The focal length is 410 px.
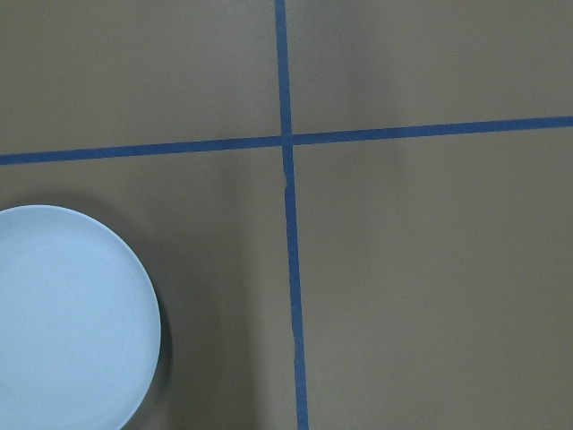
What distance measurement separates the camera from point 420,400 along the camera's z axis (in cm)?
37.9

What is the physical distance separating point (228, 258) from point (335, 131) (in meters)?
0.158

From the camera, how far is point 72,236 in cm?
39.2

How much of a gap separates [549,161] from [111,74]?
426mm

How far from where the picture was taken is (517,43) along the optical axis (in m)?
0.392

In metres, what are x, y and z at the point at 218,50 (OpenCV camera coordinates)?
(-0.067, -0.159, 0.403)

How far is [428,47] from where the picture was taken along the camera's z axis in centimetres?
39.5

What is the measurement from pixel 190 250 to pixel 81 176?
0.422ft

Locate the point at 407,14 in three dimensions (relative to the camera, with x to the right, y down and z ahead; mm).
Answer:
(115, -191, 397)

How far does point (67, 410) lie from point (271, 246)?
0.243 metres

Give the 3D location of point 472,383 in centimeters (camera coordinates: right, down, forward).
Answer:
(16.9, 15.6, 37.8)

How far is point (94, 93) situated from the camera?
0.405 meters

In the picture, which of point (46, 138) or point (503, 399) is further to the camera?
point (46, 138)

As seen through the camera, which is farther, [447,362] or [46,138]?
[46,138]

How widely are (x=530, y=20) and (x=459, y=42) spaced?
7.1cm

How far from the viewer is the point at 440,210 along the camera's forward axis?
1.269ft

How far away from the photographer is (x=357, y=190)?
0.391 metres

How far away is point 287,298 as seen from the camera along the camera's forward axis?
38.8 cm

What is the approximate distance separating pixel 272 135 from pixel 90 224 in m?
0.186

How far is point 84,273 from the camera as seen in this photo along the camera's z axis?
0.394m
